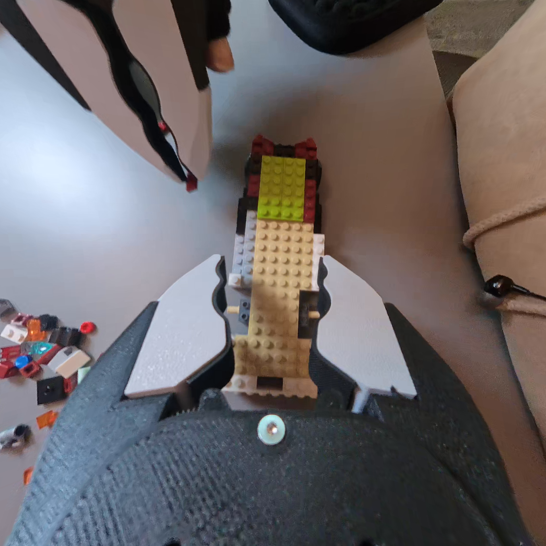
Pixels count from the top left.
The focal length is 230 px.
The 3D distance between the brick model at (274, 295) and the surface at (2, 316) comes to 19.4 cm.
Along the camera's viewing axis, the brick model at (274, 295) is 15.3 cm out.
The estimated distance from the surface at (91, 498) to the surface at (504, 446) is 23.9 cm.
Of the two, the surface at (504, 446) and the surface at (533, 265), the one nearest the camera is the surface at (533, 265).
